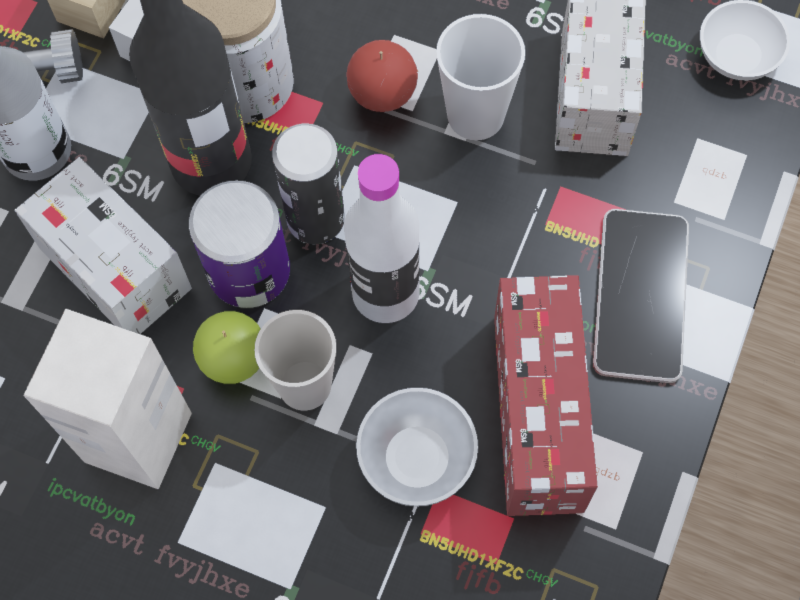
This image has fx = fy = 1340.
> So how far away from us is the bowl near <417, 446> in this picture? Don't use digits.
one hundred thirteen centimetres
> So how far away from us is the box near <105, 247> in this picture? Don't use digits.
one hundred twelve centimetres
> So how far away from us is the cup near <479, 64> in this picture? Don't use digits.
one hundred twenty-two centimetres
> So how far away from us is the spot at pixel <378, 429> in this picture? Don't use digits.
one hundred thirteen centimetres
